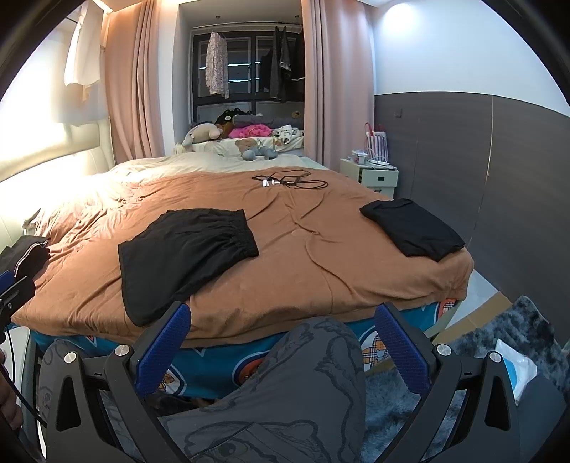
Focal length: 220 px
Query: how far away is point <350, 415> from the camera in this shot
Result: Around 172 mm.
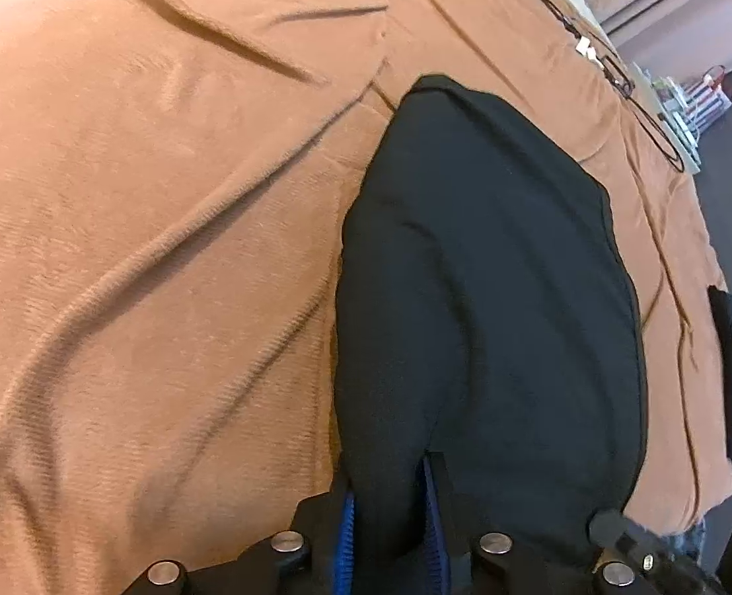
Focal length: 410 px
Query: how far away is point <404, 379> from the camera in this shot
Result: Around 121 mm.
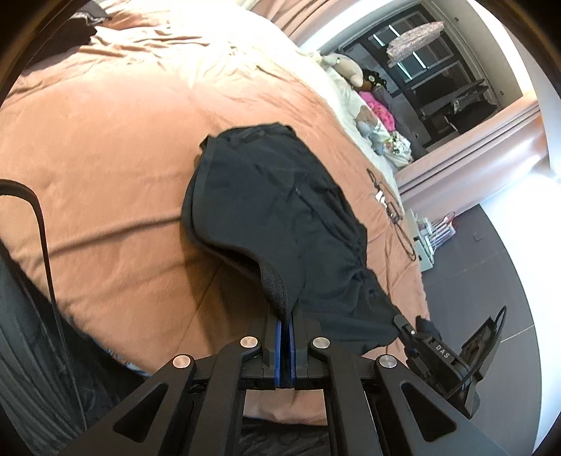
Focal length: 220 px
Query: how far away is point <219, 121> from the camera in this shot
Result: Around 306 mm.
